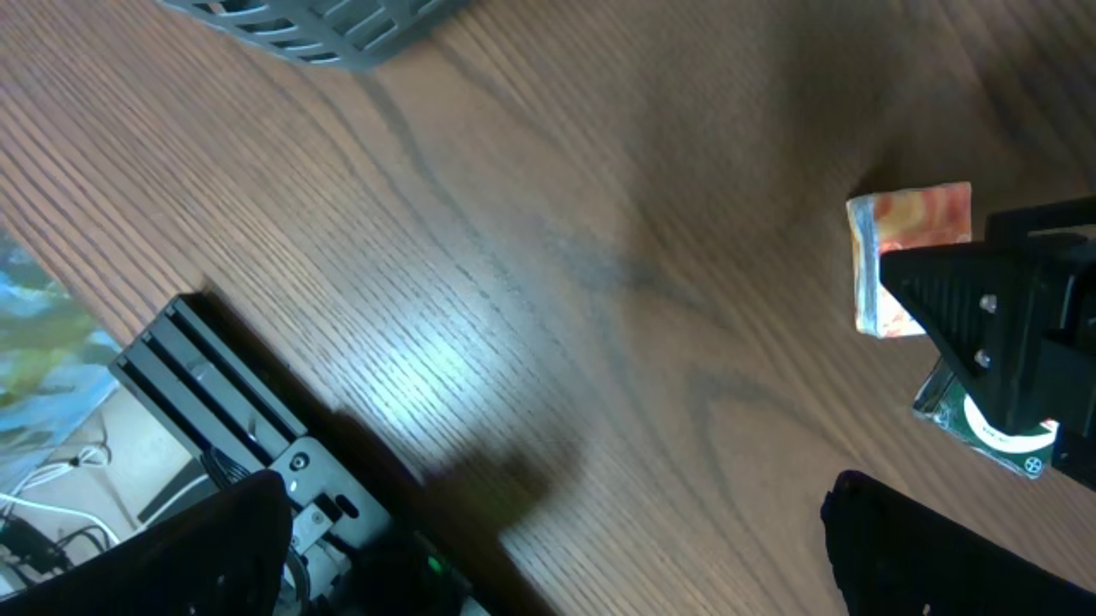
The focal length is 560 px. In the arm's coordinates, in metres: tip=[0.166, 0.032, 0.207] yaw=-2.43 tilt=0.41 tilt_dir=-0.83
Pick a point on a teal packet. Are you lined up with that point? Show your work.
Teal packet: at (946, 408)
Spot straight below the gripper: (556, 348)
Error right in the image ≈ 0.208 m
Error up in the image ≈ -0.028 m
Image right, in the arm's axes = (cos(yaw), sin(yaw)) = (cos(-2.43), sin(-2.43)) = (-0.757, -0.653)
Image up, in the arm's axes = (-sin(yaw), cos(yaw)) = (0.653, -0.757)
Move = error right * image right + error up * image up = 0.208 * (-0.757, -0.653) + (-0.028) * (0.653, -0.757) = (-0.176, -0.115) m
Goal = tip + move = (0.166, 0.032) + (-0.176, -0.115) = (-0.010, -0.083) m
Distance to move = sqrt((-0.176)^2 + (-0.115)^2) = 0.210 m
Lined up (within 0.02 m)? 0.210 >= 0.02, so no
